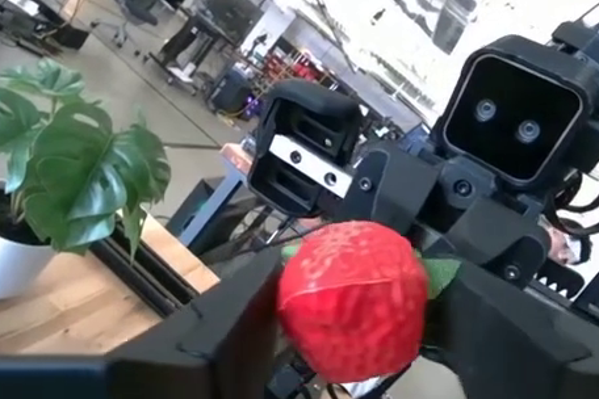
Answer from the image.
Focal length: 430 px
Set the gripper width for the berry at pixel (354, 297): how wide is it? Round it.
Probably around 0.03 metres.

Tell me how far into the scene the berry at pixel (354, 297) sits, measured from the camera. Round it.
Approximately 0.09 metres.

